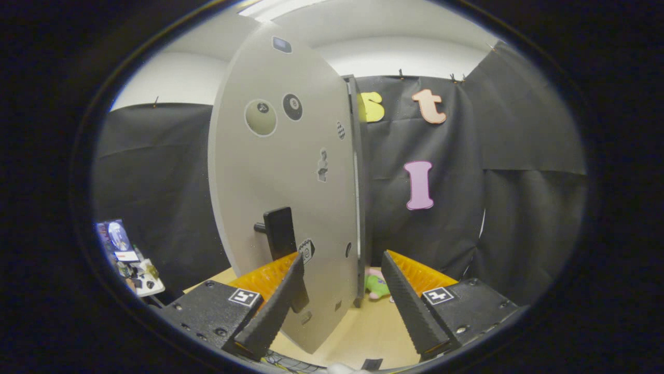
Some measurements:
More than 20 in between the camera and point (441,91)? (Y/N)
Y
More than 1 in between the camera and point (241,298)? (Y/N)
Y
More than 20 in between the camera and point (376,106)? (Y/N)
Y
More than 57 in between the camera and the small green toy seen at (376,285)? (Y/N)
N
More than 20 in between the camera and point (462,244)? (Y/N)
Y
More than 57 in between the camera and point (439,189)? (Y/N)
N
